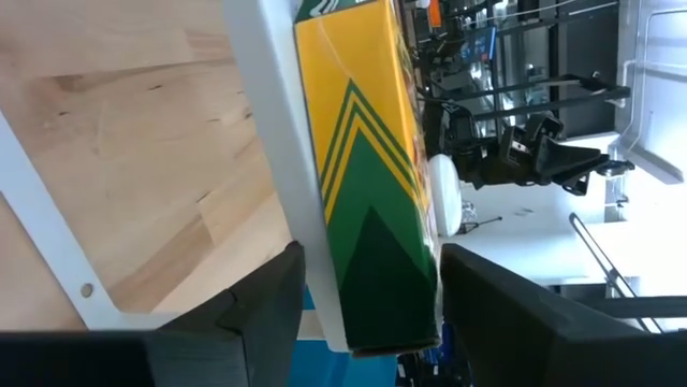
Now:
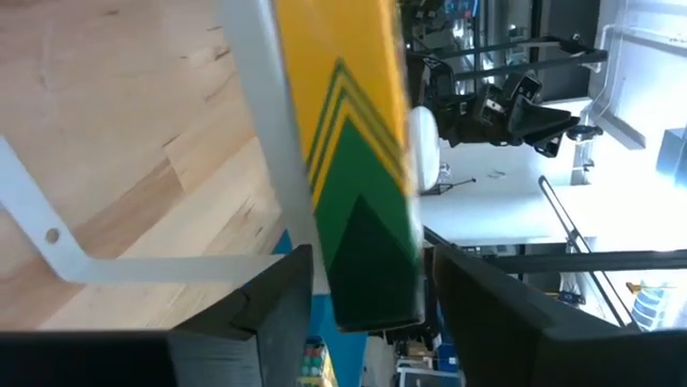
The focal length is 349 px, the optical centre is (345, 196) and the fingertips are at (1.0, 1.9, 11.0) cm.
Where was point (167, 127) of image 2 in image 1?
[200, 184]
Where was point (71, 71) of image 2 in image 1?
[120, 140]
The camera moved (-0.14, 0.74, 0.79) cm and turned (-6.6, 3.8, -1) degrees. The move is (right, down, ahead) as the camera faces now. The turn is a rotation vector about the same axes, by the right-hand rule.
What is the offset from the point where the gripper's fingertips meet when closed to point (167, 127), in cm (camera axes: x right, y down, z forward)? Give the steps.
Match in image 1: (200, 184)
Lens distortion: small
With the camera's turn undone = (200, 184) rotated by (6.6, -3.8, 1) degrees = (171, 140)
Disparity in y = 140 - 127 = 13 px
Pixels from centre = 140 - 196 = -56 px
Depth = (focal length * move down - pixels from centre * move ahead) / disparity = (349 * 0.74 - (-56) * 0.79) / 13 = (258.26 - (-44.24)) / 13 = 302.5 / 13 = 23.3 cm
Right of the camera = (x - centre x) * depth / focal length = (167 - 345) * 23.3 / 349 = -11.9 cm
Down from the camera = (y - centre y) * depth / focal length = (127 - 196) * 23.3 / 349 = -4.6 cm
From the fingertips = (right, down, depth) - fingertips = (-11.9, -4.6, 23.3) - (1.0, 1.9, 11.0) = (-12.9, -6.5, 12.3) cm
Between the fingers? no
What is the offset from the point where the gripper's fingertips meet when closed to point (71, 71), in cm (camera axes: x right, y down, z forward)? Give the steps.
Match in image 1: (120, 140)
Lens distortion: small
With the camera's turn undone = (120, 140) rotated by (6.6, -3.8, 1) degrees = (80, 90)
Disparity in y = 90 - 71 = 19 px
Pixels from centre = 90 - 196 = -106 px
Depth = (focal length * move down - pixels from centre * move ahead) / disparity = (349 * 0.74 - (-106) * 0.79) / 19 = (258.26 - (-83.74)) / 19 = 342 / 19 = 18.0 cm
Right of the camera: about -14.4 cm
Down from the camera: about -6.6 cm
From the fingertips = (right, down, depth) - fingertips = (-14.4, -6.6, 18.0) - (1.0, 1.9, 11.0) = (-15.4, -8.5, 7.0) cm
Between the fingers? no
